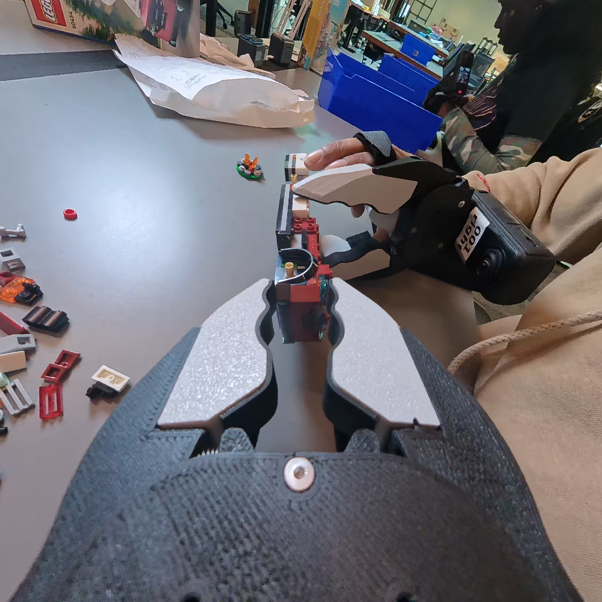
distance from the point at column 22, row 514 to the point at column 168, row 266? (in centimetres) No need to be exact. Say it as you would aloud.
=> fifteen centimetres
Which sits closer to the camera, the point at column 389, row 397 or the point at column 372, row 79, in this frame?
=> the point at column 389, row 397
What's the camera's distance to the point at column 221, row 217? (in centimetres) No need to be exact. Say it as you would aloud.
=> twenty-five centimetres
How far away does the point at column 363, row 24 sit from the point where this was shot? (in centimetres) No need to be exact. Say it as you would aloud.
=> four hundred forty-four centimetres
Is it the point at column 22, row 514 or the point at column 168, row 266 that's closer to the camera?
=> the point at column 22, row 514
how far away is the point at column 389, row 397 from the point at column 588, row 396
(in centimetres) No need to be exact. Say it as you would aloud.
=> eighteen centimetres
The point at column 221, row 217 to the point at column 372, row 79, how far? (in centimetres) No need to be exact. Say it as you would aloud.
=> seventy-five centimetres
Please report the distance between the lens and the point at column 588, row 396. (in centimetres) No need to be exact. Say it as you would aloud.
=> sixteen centimetres
